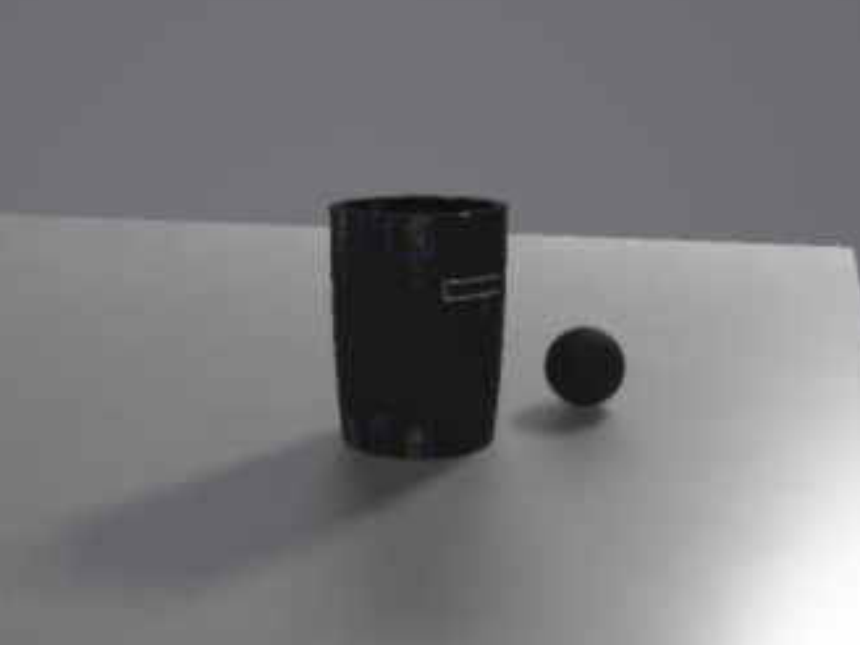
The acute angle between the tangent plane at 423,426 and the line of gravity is 5°.
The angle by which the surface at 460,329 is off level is 88°.
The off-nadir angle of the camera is 78°.
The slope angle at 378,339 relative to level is 88°.
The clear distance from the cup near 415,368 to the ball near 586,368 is 34 millimetres.
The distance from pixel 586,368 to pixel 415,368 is 91 millimetres.
